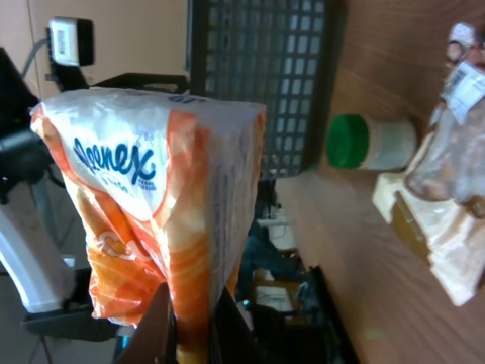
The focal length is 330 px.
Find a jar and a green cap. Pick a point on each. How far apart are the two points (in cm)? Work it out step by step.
Jar: at (371, 142), depth ≈ 37.2 cm
Green cap: at (349, 137), depth ≈ 37.5 cm
Offset across the image ≈ 2.5 cm
Depth offset = 37.5 - 37.2 = 0.3 cm
Straight-line distance = √(offset across the image² + depth offset²) = √(2.5² + 0.3²) = 2.5 cm
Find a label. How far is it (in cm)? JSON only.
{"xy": [470, 85], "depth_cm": 27.5}
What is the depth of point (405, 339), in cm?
38.5
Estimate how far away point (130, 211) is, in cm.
7.2
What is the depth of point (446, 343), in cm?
32.6
